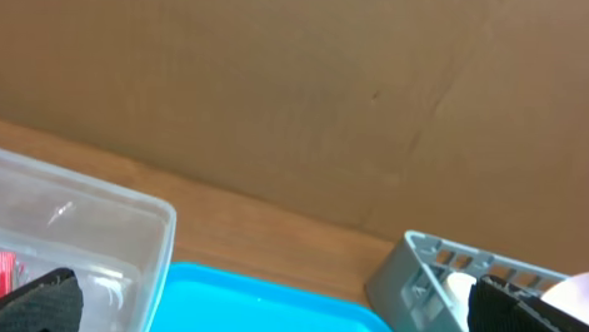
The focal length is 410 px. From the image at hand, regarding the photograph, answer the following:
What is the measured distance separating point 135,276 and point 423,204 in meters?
0.49

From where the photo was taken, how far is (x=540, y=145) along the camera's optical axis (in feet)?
2.24

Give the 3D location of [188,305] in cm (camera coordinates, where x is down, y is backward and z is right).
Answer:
(14.6, -42.9, -11.2)

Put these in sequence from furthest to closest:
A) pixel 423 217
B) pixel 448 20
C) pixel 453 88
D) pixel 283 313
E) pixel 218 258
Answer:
pixel 423 217
pixel 453 88
pixel 448 20
pixel 218 258
pixel 283 313

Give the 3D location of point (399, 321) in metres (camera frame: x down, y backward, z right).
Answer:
(0.189, -0.510, 0.128)

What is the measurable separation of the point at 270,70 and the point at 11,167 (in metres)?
0.34

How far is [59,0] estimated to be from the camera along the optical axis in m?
0.51

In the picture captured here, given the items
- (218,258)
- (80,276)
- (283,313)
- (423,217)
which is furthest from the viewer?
(423,217)

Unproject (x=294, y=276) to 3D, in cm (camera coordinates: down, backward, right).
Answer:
(14.7, -55.0, -0.1)

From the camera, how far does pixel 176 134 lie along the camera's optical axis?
0.62 meters

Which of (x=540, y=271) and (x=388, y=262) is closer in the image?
(x=388, y=262)

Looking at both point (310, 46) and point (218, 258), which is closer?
point (218, 258)

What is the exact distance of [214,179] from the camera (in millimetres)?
659

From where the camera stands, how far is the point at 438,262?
0.61m

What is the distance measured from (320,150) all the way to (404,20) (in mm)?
228

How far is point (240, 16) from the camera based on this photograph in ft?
1.77

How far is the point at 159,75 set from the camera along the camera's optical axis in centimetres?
57.0

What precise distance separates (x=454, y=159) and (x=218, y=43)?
1.387 ft

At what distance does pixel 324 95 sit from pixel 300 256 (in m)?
0.24

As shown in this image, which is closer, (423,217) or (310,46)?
(310,46)

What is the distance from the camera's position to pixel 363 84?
602mm

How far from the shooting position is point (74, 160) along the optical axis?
0.56 metres

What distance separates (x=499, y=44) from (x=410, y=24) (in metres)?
0.14
